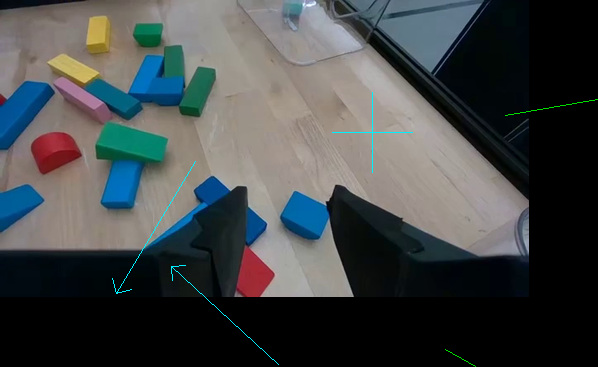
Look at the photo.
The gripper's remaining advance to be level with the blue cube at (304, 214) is ten centimetres.
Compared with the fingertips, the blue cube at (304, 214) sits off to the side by two centimetres to the right.
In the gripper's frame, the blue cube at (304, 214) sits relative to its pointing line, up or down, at eight centimetres down.
